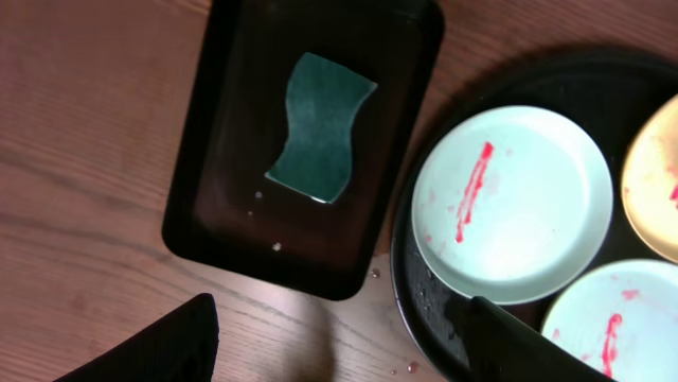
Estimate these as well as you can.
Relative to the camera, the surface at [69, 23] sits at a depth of 0.315 metres.
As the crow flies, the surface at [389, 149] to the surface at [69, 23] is 0.319 metres.
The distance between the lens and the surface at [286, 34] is 0.314 metres.
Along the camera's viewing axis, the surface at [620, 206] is 0.330 metres out.
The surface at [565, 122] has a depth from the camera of 0.303 metres.
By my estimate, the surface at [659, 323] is 0.344 metres from the camera.
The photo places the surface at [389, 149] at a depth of 0.329 metres.
